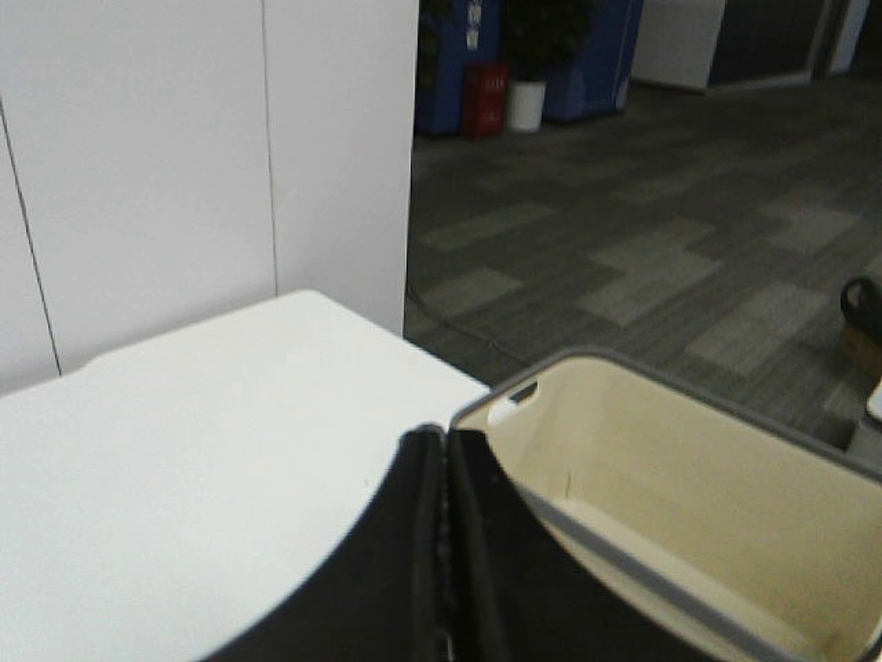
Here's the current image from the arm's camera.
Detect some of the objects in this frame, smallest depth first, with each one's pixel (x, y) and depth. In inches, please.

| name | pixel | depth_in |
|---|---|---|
| beige plastic bin | [744, 537] | 27.2 |
| white partition panel | [138, 128] | 40.0 |
| white partition panel | [341, 75] | 50.6 |
| red box | [485, 84] | 204.8 |
| blue cabinet | [472, 35] | 206.3 |
| green potted plant | [538, 35] | 213.7 |
| white plant pot | [525, 102] | 219.4 |
| blue cabinet | [596, 83] | 237.3 |
| white partition panel | [677, 40] | 268.1 |
| white partition panel | [848, 37] | 284.2 |

